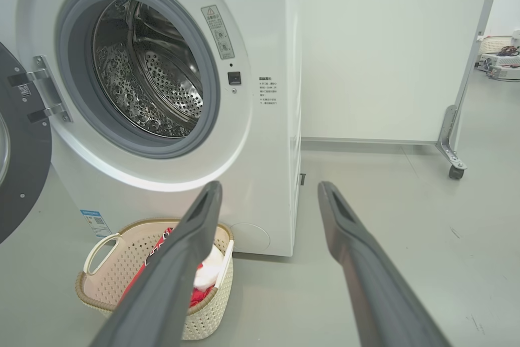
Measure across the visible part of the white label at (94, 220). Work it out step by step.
Physical size ≈ 9.2 cm
Edges: (88, 210), (105, 236)
Size in pixels = √((105 − 88)² + (236 − 210)²) = 31 px
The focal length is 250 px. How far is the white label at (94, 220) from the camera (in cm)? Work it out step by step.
Distance from the camera = focal length × physical size / size in pixels = 250 × 9.2 / 31 = 74.2 cm
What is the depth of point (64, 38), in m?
0.436
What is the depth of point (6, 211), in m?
0.436
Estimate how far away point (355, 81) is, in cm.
93.1
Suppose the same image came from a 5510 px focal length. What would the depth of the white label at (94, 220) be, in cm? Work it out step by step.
Distance from the camera = focal length × physical size / size in pixels = 5510 × 9.2 / 31 = 1635.2 cm
